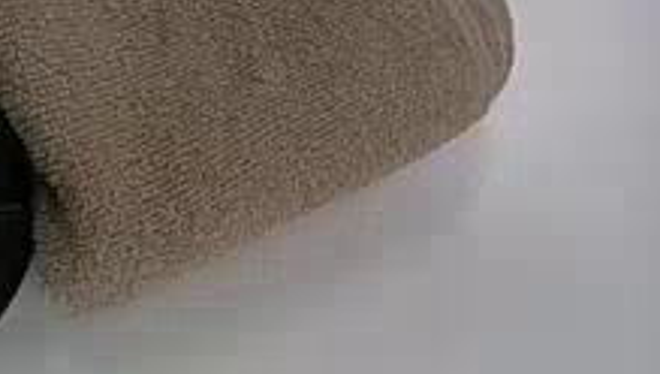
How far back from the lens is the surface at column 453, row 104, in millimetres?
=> The depth is 235 millimetres.
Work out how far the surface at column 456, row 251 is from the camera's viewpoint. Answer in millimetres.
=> The surface at column 456, row 251 sits about 258 millimetres away.
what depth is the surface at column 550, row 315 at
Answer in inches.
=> Estimated at 10.6 inches.
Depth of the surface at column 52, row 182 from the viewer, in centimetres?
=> The camera is 17.2 centimetres from the surface at column 52, row 182.
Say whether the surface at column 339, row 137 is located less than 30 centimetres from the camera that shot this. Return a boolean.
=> True
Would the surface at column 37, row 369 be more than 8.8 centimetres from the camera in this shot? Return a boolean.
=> True
